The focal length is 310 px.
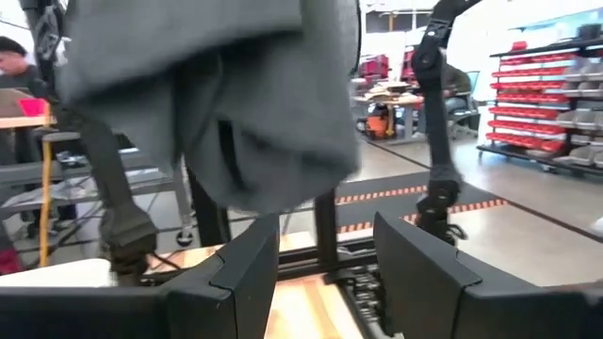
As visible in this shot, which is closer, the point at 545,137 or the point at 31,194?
the point at 31,194

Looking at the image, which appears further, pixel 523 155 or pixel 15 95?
pixel 523 155

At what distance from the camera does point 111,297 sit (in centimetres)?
3.4

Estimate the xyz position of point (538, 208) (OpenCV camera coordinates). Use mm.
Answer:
(1745, 268, 2248)

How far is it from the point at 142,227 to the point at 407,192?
8.673 ft

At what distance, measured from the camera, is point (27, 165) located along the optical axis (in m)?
2.028

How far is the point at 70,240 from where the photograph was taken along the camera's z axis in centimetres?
252.6

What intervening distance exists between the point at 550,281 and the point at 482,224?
2.086ft

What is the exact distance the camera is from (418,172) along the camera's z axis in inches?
132.31

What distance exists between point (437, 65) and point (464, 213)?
2044 mm

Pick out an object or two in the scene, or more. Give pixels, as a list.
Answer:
- grey garment [217, 89]

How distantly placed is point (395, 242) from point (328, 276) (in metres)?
0.533

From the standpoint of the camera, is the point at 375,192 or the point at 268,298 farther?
the point at 375,192

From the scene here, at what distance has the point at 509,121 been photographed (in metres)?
3.352

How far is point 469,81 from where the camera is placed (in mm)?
4481

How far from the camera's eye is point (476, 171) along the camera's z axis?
3.165m

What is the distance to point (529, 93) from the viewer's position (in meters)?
3.111

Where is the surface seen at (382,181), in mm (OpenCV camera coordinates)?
(833, 91, 3223)
